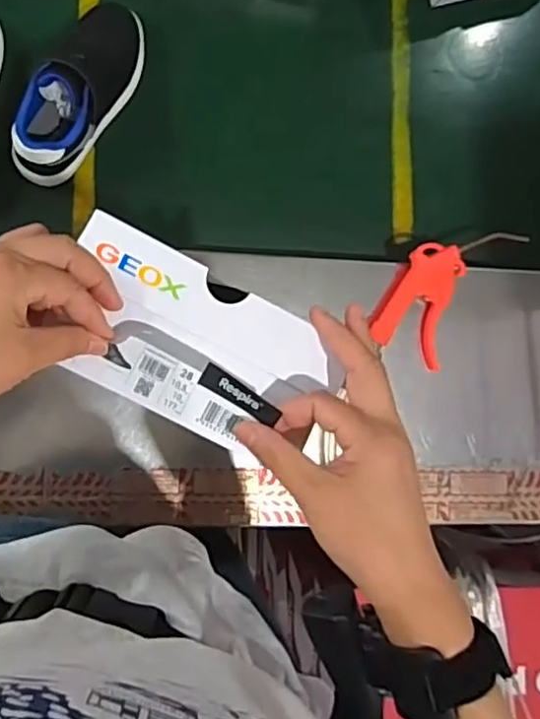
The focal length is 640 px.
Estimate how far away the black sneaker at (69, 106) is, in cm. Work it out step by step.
Opposite edges: (136, 14), (18, 171)
True span across the view: about 18.7 cm
Apparent span = sqrt((136 - 18)^2 + (171 - 14)^2) = 196 px
Depth = focal length * true span / apparent span = 640 * 18.7 / 196 = 61.1 cm
